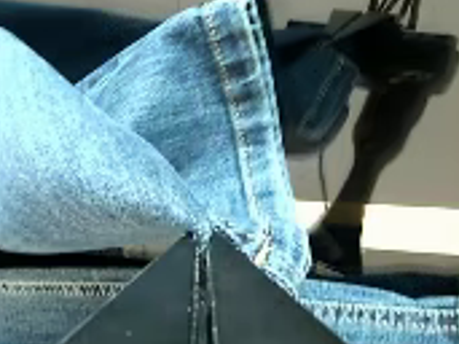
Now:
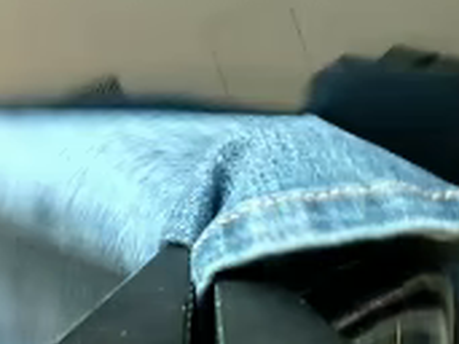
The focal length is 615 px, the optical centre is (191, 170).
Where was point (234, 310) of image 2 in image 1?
on the gripper
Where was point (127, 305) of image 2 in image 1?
on the gripper
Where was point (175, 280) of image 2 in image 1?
on the gripper
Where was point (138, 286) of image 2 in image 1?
on the gripper
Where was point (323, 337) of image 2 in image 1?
on the gripper
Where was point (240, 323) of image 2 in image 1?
on the gripper
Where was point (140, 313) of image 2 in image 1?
on the gripper
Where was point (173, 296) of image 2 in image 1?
on the gripper
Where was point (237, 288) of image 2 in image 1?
on the gripper
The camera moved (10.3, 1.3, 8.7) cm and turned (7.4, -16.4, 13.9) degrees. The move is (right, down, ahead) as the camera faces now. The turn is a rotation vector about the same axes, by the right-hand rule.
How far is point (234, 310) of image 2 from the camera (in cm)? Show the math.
In image 1: it moves with the camera, so can't triangulate
Depth ≈ 11.7 cm
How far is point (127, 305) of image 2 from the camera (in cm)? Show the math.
In image 1: it moves with the camera, so can't triangulate
Depth ≈ 11.8 cm
